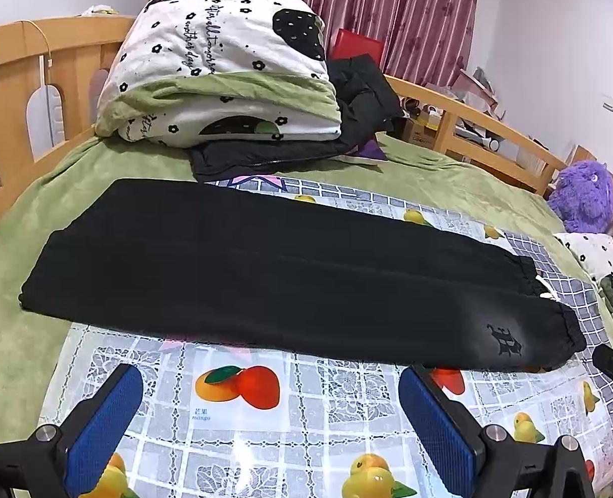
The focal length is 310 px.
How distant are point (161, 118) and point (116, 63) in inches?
9.57

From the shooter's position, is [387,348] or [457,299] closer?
[387,348]

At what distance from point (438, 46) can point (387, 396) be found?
2.705 meters

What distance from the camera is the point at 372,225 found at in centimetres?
56.3

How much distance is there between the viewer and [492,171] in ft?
3.966

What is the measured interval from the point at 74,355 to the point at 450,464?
1.123 ft

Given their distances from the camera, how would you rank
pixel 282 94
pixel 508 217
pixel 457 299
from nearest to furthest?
pixel 457 299
pixel 282 94
pixel 508 217

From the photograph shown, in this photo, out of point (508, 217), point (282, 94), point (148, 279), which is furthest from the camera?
point (508, 217)

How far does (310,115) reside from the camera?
665 millimetres

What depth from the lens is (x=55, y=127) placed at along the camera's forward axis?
51.6 cm

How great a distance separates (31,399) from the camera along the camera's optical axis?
18.5 cm

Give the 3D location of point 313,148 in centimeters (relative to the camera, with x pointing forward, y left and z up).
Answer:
(71.4, -2.0, 24.2)

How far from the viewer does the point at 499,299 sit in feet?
1.446

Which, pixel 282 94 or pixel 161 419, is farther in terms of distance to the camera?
pixel 282 94

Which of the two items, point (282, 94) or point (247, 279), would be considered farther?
point (282, 94)

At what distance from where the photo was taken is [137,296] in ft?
1.053

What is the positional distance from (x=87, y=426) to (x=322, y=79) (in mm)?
763

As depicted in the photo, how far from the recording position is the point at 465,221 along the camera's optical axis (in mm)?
696

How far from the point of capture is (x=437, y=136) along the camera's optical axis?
3.707 ft

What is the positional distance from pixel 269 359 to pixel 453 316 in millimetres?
264

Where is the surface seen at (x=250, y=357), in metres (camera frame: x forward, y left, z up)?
(0.309, 0.058, -0.115)

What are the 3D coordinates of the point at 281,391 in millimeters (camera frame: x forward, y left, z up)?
(285, 23, -142)

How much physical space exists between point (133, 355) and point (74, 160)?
1.903 feet
